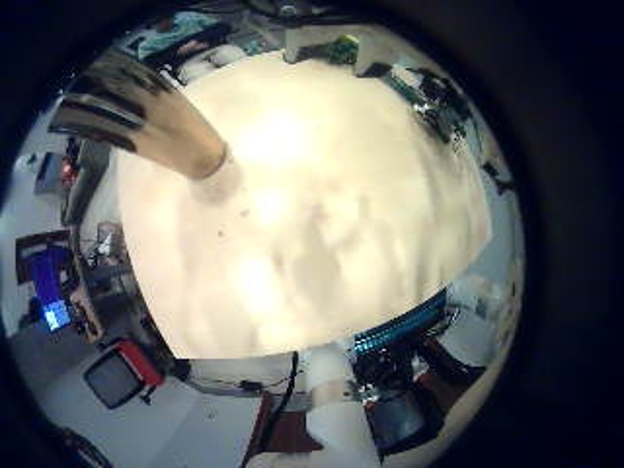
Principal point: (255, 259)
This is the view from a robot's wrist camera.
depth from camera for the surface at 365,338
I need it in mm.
281 millimetres
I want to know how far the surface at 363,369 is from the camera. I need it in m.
0.29 metres
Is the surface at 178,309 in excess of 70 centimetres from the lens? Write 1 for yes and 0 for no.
0
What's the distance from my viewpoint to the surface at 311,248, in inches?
9 inches
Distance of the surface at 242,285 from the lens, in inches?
11 inches
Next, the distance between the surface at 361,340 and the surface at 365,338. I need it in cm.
1 centimetre
